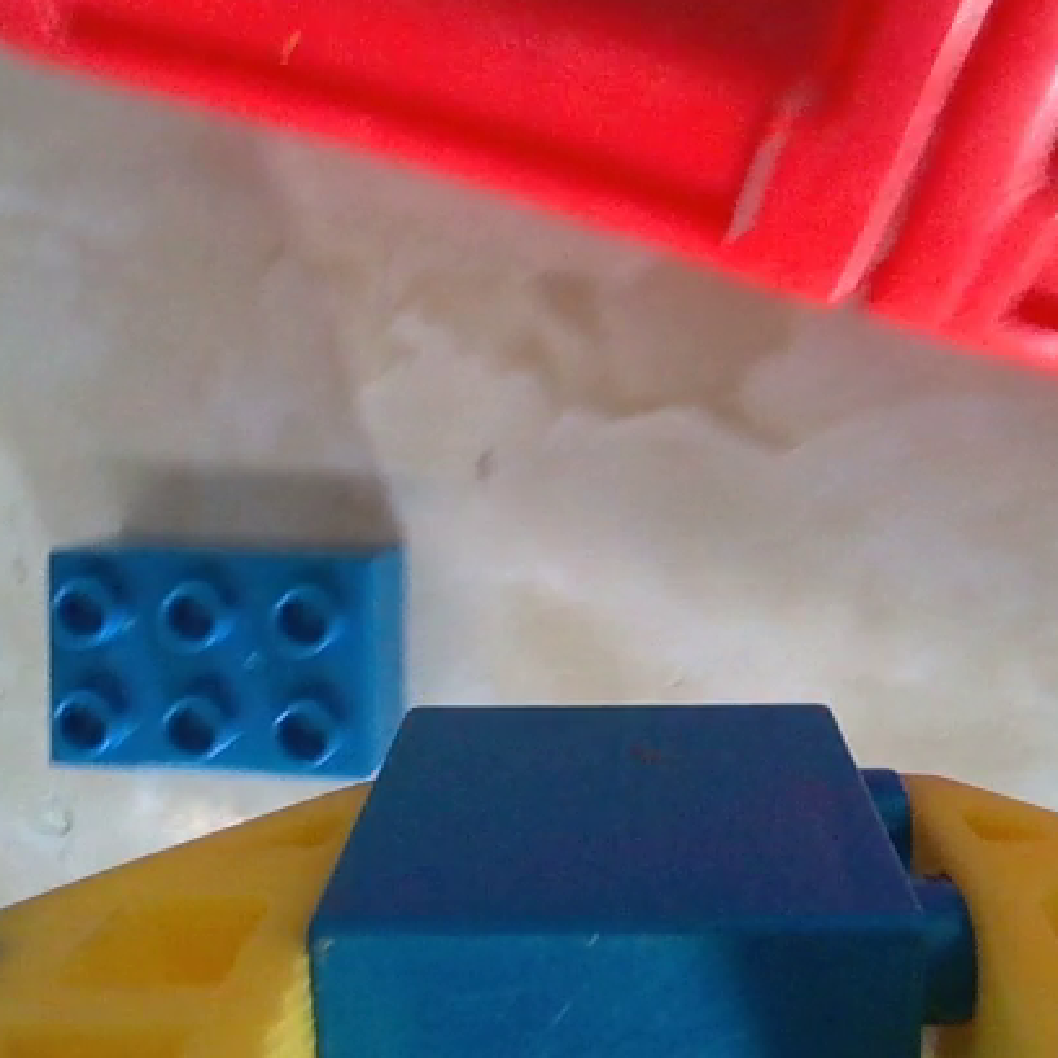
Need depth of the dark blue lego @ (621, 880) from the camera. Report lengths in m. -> 0.067 m
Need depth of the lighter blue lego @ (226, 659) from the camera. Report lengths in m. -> 0.143 m
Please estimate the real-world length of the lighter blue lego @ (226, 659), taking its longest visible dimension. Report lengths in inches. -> 2.0 in
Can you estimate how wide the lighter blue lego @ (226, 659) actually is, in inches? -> 1.2 in
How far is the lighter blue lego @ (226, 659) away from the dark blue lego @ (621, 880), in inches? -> 3.7 in
